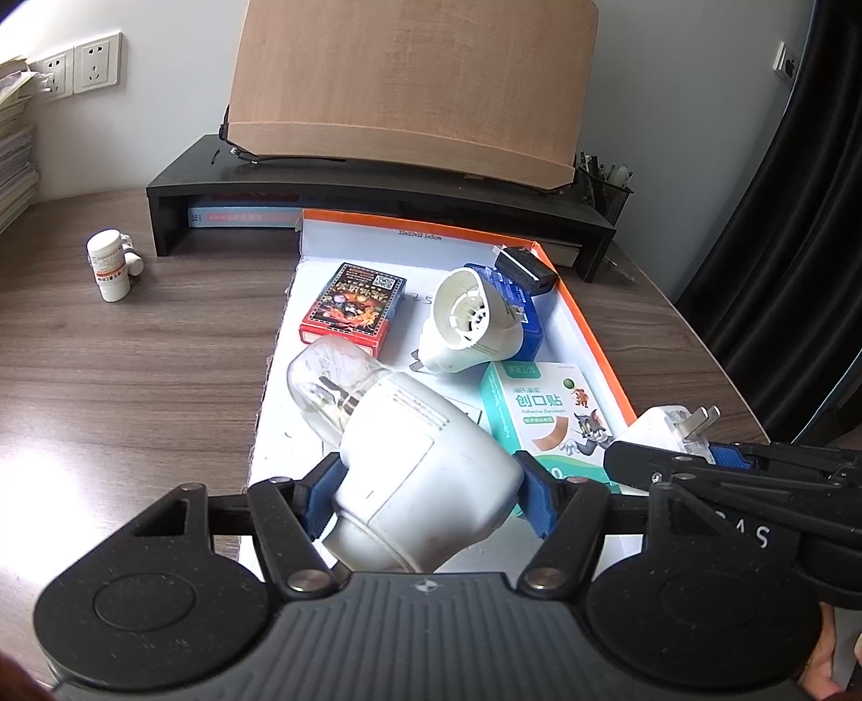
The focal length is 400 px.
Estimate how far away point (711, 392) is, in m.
0.36
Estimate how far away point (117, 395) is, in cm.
21.2
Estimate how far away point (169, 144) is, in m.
0.41
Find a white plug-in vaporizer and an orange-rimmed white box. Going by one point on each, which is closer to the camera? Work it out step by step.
White plug-in vaporizer: pixel (429, 485), depth ≈ 10.9 cm
Orange-rimmed white box: pixel (420, 252), depth ≈ 37.0 cm
Depths: 10.9 < 37.0
Answer: white plug-in vaporizer
